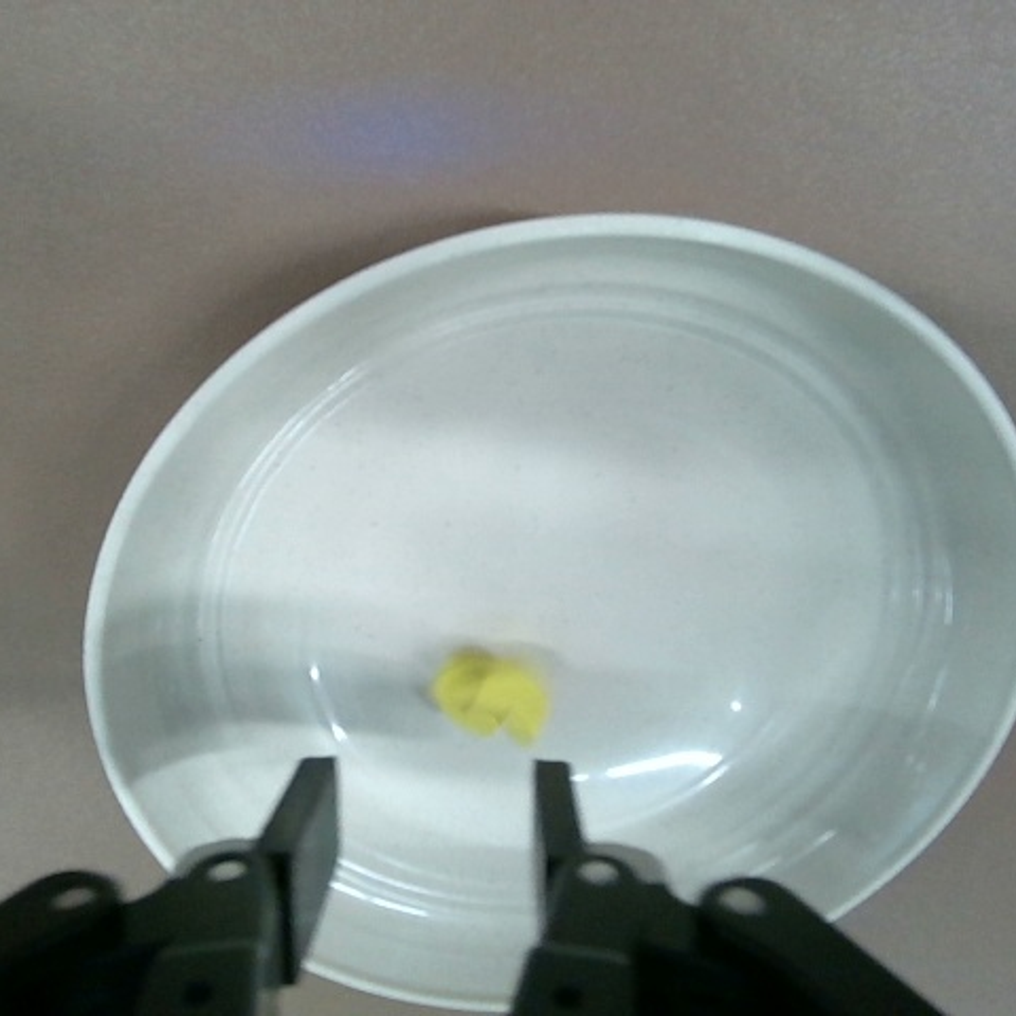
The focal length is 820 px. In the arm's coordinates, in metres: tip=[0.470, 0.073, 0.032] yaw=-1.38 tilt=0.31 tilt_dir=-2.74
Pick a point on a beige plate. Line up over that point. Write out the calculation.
Beige plate: at (828, 422)
Going straight down, the gripper lands at: (435, 711)
Error right in the picture ≈ 0.082 m
Error up in the picture ≈ 0.070 m
Picture right, in the arm's axes = (cos(yaw), sin(yaw)) = (cos(-1.38), sin(-1.38)) = (0.190, -0.982)
Picture up, in the arm's axes = (-sin(yaw), cos(yaw)) = (0.982, 0.190)
Move = error right × picture right + error up × picture up = 0.082 × (0.190, -0.982) + 0.070 × (0.982, 0.190) = (0.084, -0.067) m
New position = tip + move = (0.470, 0.073) + (0.084, -0.067) = (0.554, 0.006) m
Length of the move = √(0.084² + (-0.067)²) = 0.107 m
Lined up before moving (within 0.02 m)? 0.107 ≥ 0.02, so no
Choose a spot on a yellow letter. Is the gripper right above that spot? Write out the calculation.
Yellow letter: at (494, 693)
Going straight down, the gripper lands at: (435, 711)
Error right in the picture ≈ 0.013 m
Error up in the picture ≈ 0.009 m
Picture right, in the arm's axes = (cos(yaw), sin(yaw)) = (cos(-1.38), sin(-1.38)) = (0.190, -0.982)
Picture up, in the arm's axes = (-sin(yaw), cos(yaw)) = (0.982, 0.190)
Move = error right × picture right + error up × picture up = 0.013 × (0.190, -0.982) + 0.009 × (0.982, 0.190) = (0.011, -0.011) m
New position = tip + move = (0.470, 0.073) + (0.011, -0.011) = (0.481, 0.062) m
Length of the move = √(0.011² + (-0.011)²) = 0.016 m
Lined up (within 0.02 m)? 0.016 < 0.02, so yes
